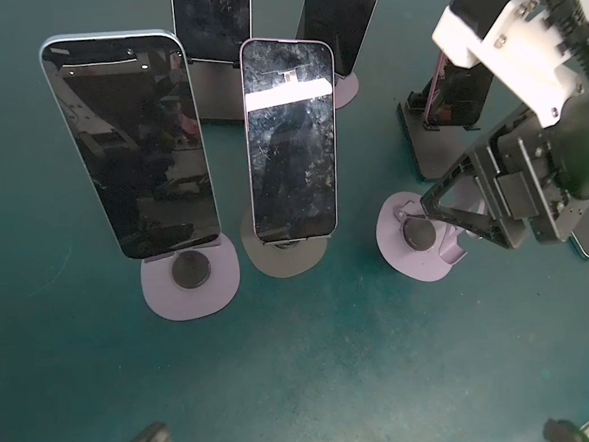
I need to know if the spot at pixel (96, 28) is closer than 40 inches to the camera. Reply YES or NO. YES.
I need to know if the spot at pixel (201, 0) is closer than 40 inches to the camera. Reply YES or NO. YES.
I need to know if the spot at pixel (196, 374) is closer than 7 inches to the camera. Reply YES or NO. NO.
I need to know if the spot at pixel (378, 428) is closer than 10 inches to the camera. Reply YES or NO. NO.
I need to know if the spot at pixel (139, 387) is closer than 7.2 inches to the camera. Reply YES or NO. NO.
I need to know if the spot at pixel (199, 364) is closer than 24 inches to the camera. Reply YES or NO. YES.
